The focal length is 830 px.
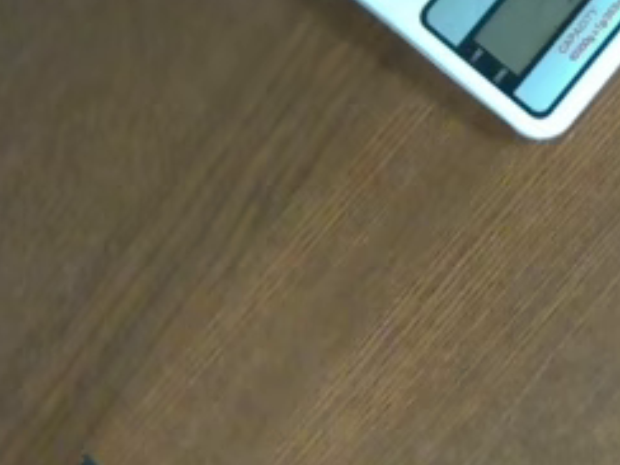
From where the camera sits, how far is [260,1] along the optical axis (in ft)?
1.061

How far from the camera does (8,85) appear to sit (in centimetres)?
35.1

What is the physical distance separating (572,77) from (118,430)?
207mm

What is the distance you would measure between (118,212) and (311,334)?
0.087 meters

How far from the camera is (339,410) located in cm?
30.0

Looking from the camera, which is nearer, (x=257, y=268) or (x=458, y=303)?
(x=458, y=303)

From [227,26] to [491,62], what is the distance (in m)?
0.106

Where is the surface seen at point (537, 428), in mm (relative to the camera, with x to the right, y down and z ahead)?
(78, 68, 278)

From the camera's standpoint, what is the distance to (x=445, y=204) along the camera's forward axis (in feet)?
0.967

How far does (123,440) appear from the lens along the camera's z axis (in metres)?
0.323

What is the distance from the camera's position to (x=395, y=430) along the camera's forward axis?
0.293 metres

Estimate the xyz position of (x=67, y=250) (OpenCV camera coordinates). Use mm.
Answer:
(-87, 7, 337)

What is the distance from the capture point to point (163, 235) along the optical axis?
12.84 inches

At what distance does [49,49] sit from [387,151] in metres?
0.138

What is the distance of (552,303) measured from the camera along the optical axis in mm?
280

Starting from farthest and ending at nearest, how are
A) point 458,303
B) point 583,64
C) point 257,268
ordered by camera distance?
point 257,268 → point 458,303 → point 583,64

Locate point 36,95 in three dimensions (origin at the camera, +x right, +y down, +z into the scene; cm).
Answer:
(-10.0, -5.2, 34.7)

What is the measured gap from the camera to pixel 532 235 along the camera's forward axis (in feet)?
0.932

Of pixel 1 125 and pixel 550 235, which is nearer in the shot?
pixel 550 235

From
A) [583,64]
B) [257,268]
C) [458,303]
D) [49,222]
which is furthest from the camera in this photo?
[49,222]

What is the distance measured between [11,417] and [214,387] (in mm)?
78

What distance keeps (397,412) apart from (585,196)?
0.102 metres

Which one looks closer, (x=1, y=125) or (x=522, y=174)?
(x=522, y=174)
